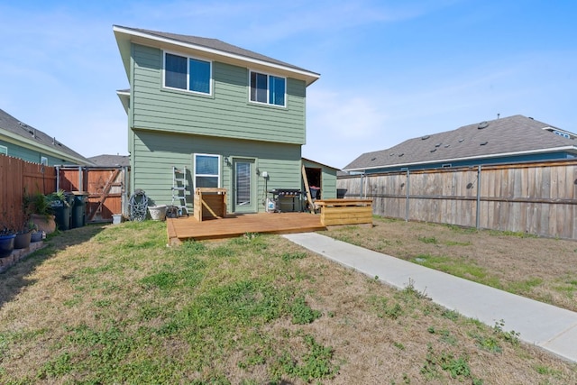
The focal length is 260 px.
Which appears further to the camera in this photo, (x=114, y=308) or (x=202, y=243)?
(x=202, y=243)

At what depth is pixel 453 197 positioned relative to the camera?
9.11 metres

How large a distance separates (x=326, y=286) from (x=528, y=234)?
7375 mm

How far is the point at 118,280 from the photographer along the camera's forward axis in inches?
137

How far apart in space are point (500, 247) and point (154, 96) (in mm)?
10244

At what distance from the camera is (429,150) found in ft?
56.7

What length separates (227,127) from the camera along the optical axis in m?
9.05

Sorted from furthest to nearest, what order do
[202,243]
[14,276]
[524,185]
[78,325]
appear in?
[524,185] > [202,243] > [14,276] > [78,325]

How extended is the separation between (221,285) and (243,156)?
22.1 ft

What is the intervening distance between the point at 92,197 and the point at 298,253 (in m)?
7.82

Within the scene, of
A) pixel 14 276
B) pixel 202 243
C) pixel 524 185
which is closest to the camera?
pixel 14 276

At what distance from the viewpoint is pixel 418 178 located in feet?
33.9

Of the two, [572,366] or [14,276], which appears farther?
[14,276]

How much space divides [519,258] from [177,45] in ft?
33.9

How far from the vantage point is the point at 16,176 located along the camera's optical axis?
592cm

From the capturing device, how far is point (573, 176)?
21.5ft

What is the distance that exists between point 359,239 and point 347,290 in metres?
3.03

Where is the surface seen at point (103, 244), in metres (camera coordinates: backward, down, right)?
(-5.38, 1.10, -3.90)

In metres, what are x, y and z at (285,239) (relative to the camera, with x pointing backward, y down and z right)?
(-5.85, 1.07, -0.07)

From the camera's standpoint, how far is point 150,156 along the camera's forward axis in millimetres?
8289

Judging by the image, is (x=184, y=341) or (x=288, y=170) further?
(x=288, y=170)

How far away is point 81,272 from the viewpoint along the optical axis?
3.79m

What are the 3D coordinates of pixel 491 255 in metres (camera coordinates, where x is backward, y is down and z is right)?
(-5.06, 1.25, 4.02)
